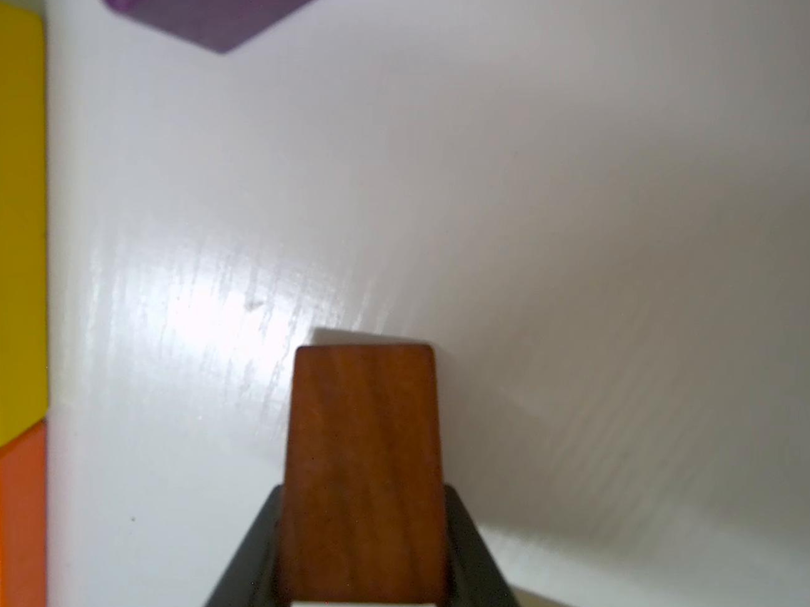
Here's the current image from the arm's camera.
<question>Quick check: the brown block at column 363, row 542 wider than 4 centimeters? Reply YES or NO.</question>
<answer>NO</answer>
<question>Estimate the distance from the camera to the brown block at column 363, row 542. I need it in cm. No need to be exact. Reply in plain English.</question>
<answer>Somewhere near 7 centimeters.</answer>
